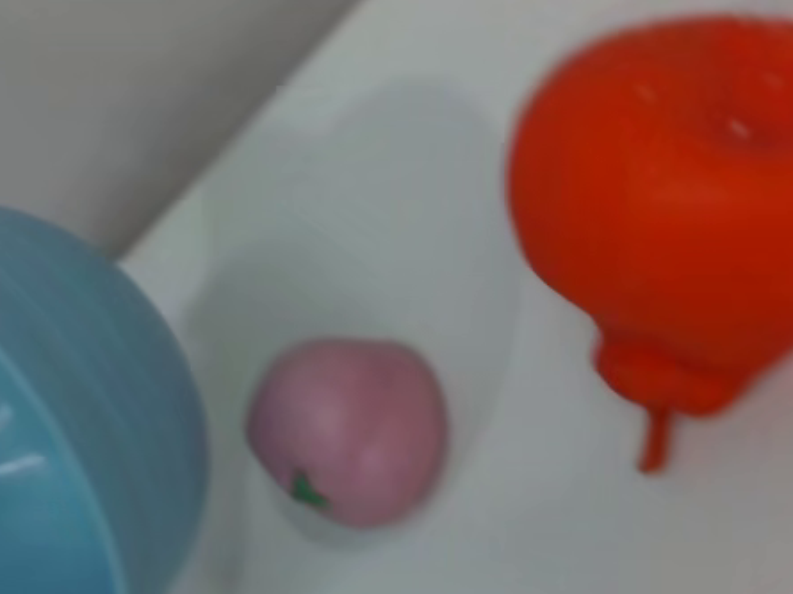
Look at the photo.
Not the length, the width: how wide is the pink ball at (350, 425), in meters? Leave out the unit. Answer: 0.062
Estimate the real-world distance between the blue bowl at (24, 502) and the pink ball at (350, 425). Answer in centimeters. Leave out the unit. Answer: 15.3
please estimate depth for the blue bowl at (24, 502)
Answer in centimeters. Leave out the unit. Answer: 40.7
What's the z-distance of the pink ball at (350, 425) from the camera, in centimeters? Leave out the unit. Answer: 31.4
